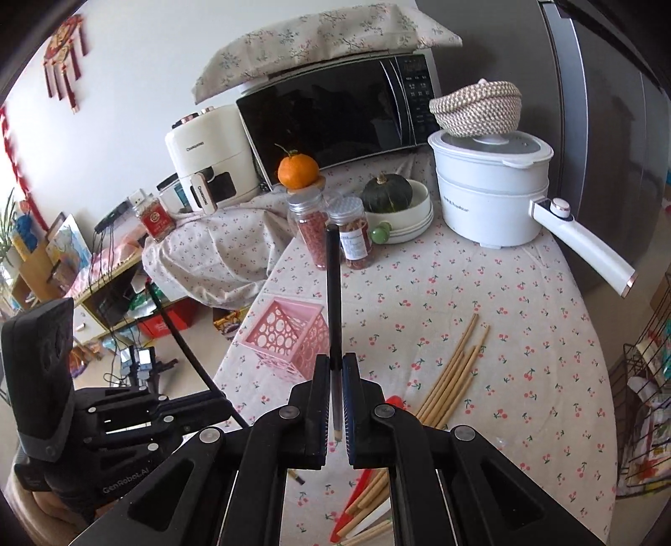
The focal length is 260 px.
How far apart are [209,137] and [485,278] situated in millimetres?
685

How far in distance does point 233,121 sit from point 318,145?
0.253 meters

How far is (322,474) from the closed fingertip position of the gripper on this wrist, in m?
0.199

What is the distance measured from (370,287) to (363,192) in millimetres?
191

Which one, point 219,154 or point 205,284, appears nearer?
point 219,154

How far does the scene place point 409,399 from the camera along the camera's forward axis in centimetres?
27.9

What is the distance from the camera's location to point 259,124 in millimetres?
464

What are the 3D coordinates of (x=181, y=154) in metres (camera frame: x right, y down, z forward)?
(-0.411, -0.371, 0.515)

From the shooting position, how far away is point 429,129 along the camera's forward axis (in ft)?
1.654

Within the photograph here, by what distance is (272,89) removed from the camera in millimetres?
410

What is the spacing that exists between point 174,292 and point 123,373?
1.613ft

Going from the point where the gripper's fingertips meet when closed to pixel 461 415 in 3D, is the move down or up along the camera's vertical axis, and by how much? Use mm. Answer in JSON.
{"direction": "down", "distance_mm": 99}

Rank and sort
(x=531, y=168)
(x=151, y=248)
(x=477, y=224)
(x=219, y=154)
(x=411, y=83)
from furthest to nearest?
1. (x=151, y=248)
2. (x=219, y=154)
3. (x=411, y=83)
4. (x=477, y=224)
5. (x=531, y=168)

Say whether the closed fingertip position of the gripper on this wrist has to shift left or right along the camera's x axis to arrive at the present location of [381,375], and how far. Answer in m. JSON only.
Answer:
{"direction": "right", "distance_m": 0.054}

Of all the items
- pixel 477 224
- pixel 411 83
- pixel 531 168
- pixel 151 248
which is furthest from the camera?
pixel 151 248

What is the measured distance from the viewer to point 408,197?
45.0 cm

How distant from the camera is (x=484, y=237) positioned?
1.282 feet

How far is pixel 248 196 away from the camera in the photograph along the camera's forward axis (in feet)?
2.113

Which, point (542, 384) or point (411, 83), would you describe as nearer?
point (542, 384)

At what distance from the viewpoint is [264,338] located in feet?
1.014

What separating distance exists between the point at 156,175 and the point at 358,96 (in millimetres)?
817

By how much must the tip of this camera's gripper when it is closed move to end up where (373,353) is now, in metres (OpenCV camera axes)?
(0.047, 0.041, 0.211)

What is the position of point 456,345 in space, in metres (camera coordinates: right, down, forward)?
(0.156, 0.065, 0.309)

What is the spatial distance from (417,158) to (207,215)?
22.55 inches

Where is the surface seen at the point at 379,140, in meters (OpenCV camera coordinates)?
(0.099, -0.364, 0.527)

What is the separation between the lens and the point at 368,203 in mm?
458

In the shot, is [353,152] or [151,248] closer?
[353,152]
